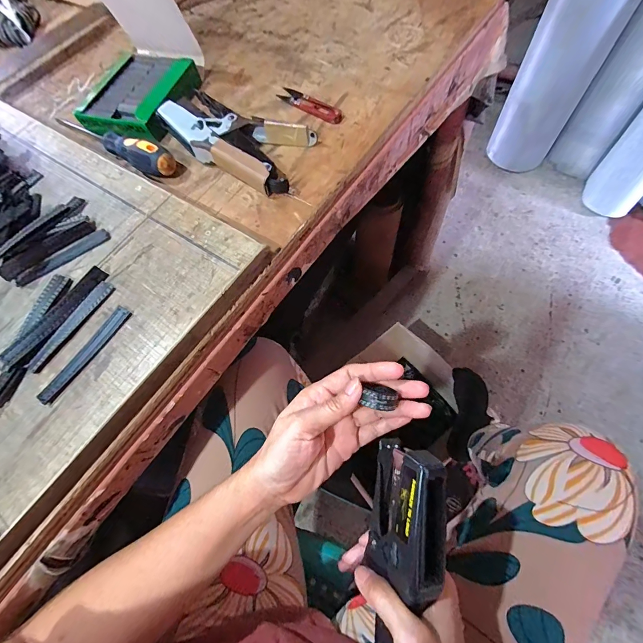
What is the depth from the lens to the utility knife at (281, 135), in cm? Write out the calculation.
Opposite edges: (252, 131), (317, 138)
Real size across the line of sight ≈ 7.4 cm
Size in the image = √((317 − 252)² + (138 − 131)²) = 65 px
Focal length ≈ 340 px
Depth = focal length × real size ÷ size in the image = 340 × 7.4 ÷ 65 = 38.7 cm
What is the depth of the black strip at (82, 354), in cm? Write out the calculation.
Opposite edges: (127, 309), (41, 403)
Real size across the line of sight ≈ 10.5 cm
Size in the image = √((127 − 41)² + (403 − 309)²) = 127 px
Depth = focal length × real size ÷ size in the image = 340 × 10.5 ÷ 127 = 28.1 cm
